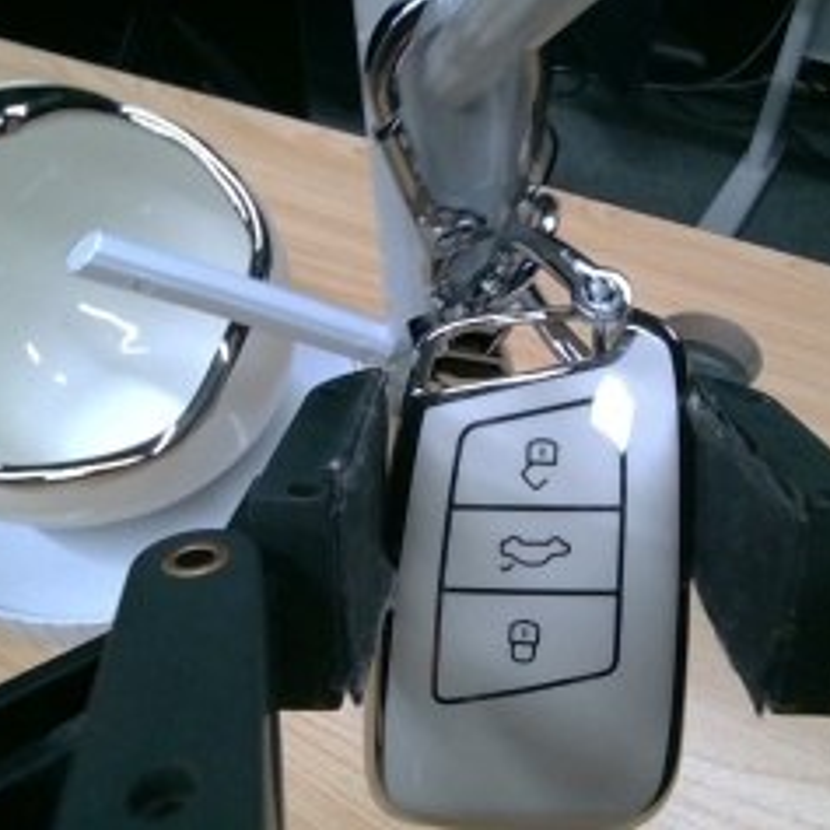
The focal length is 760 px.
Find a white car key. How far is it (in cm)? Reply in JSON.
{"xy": [527, 688], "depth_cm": 7.8}
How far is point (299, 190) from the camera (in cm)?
40.9
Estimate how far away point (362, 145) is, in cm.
44.0
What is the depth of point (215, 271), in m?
0.117
